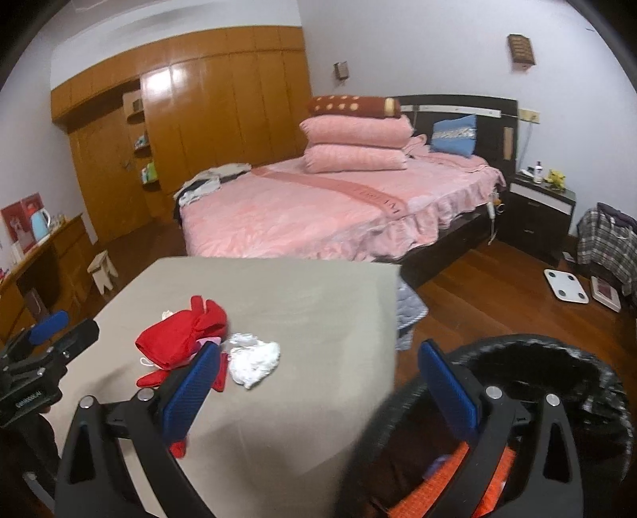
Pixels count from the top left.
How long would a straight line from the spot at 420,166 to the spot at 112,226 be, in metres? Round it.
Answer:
3.83 metres
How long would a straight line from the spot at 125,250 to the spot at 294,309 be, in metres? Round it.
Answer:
3.00 metres
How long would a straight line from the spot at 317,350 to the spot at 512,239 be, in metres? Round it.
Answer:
1.65 metres
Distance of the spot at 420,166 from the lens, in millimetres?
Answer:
1302 millimetres
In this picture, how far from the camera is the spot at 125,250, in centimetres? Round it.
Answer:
226 centimetres
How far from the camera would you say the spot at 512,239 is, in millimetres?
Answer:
1249 millimetres
